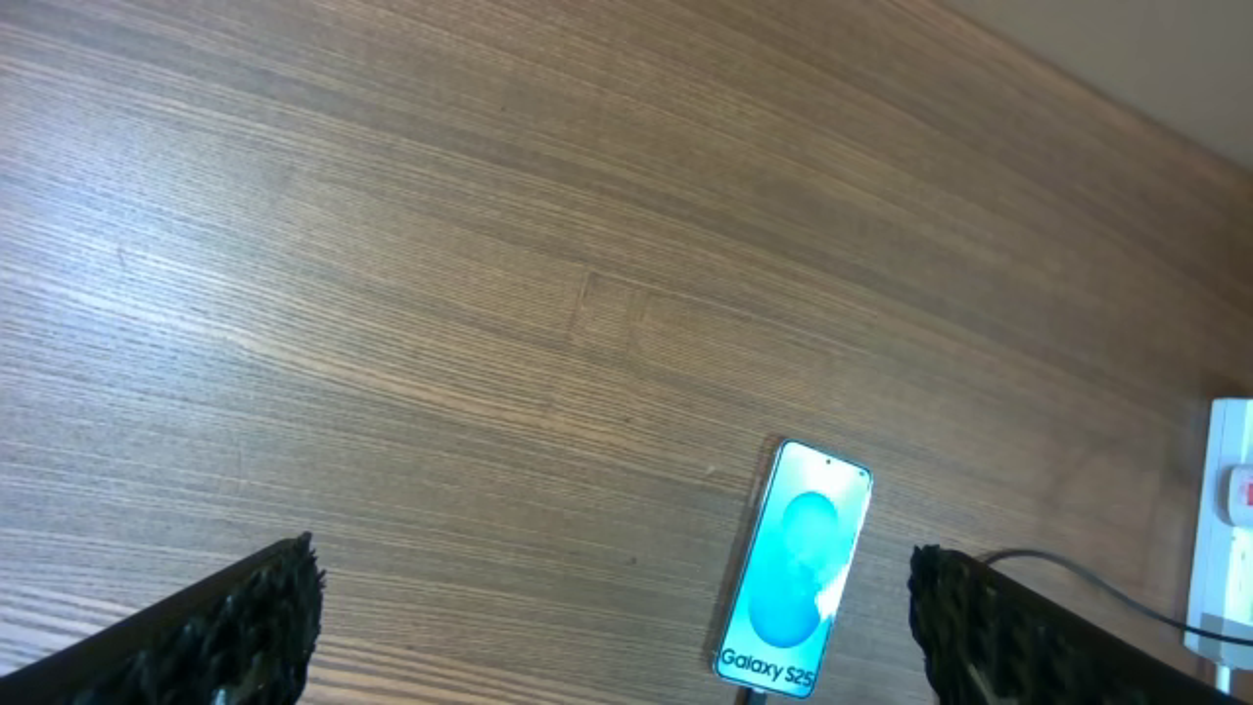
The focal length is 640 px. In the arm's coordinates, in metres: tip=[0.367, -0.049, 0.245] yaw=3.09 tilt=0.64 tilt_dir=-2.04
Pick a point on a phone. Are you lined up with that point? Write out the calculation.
Phone: at (815, 498)
Spot straight below the gripper: (484, 472)
Error right in the image ≈ 0.200 m
Error up in the image ≈ -0.018 m
Image right, in the arm's axes = (cos(yaw), sin(yaw)) = (cos(3.09), sin(3.09)) = (-0.999, 0.052)
Image up, in the arm's axes = (-sin(yaw), cos(yaw)) = (-0.052, -0.999)
Move = error right × image right + error up × image up = 0.200 × (-0.999, 0.052) + (-0.018) × (-0.052, -0.999) = (-0.199, 0.028) m
New position = tip + move = (0.367, -0.049) + (-0.199, 0.028) = (0.168, -0.021) m
Distance to move = √((-0.199)² + 0.028²) = 0.201 m
Lined up (within 0.02 m)? 0.201 ≥ 0.02, so no
